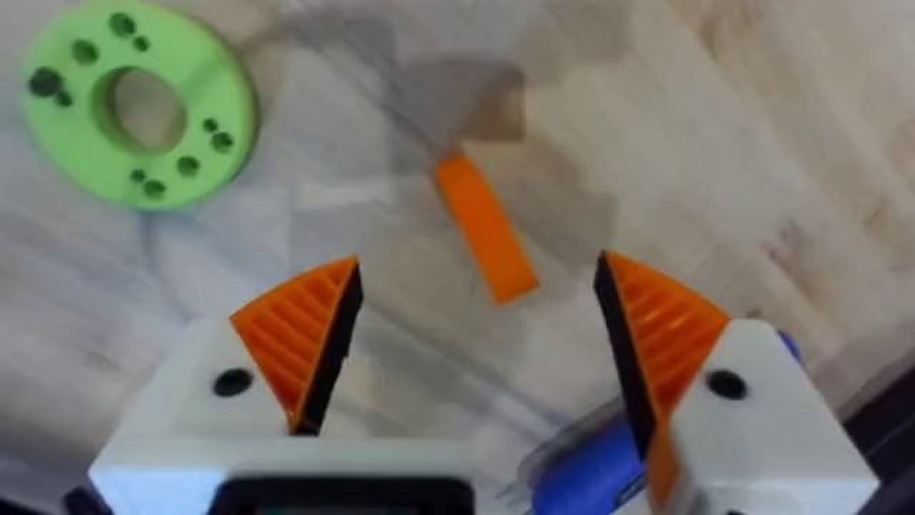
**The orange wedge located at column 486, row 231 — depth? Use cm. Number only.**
22.0

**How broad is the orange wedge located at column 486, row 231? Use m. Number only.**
0.019

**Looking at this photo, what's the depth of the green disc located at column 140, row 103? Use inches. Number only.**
9.3

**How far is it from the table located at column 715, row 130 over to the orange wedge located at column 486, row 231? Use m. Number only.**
0.170

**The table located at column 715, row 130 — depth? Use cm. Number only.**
30.2

